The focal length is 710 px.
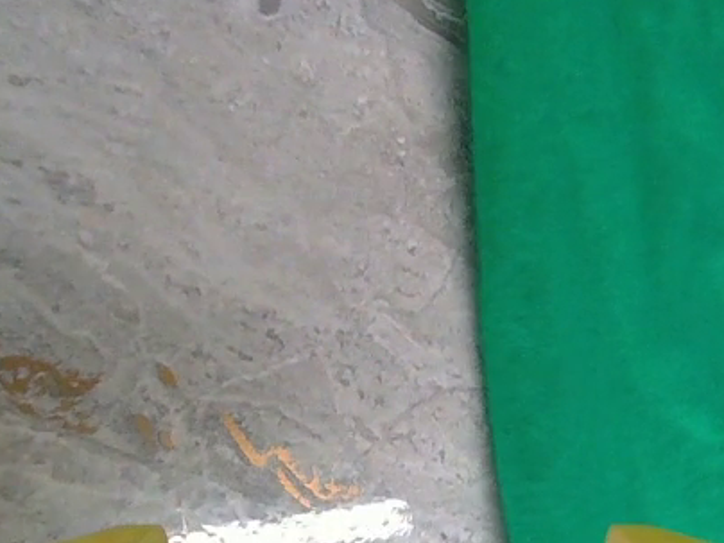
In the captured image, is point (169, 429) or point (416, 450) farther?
point (416, 450)

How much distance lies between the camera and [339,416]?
13.1 centimetres

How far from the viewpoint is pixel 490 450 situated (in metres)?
0.148

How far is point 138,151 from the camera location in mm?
109

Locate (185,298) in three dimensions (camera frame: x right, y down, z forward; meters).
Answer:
(-0.029, 0.004, 0.115)

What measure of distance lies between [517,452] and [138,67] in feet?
0.343

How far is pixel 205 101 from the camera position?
11.4 centimetres

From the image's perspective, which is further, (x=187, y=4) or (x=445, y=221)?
(x=445, y=221)

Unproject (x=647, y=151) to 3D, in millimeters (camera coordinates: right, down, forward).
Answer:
(64, -27, 156)

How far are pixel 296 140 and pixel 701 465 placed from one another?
0.133 metres

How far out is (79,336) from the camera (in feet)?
0.352

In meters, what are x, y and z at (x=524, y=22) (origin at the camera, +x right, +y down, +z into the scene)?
(0.031, -0.047, 0.134)

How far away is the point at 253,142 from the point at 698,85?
10.8 centimetres

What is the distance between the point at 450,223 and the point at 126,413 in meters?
0.069

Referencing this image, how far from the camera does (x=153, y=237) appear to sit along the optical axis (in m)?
0.111

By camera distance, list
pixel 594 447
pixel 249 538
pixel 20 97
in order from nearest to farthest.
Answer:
pixel 20 97, pixel 249 538, pixel 594 447

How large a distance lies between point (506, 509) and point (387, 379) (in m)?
0.043

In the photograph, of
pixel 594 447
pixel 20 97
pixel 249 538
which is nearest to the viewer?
pixel 20 97

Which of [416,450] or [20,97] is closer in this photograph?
[20,97]

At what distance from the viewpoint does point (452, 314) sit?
141 millimetres

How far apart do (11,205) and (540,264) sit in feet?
0.318

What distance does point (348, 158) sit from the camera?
0.127 meters

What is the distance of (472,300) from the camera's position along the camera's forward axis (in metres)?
0.143
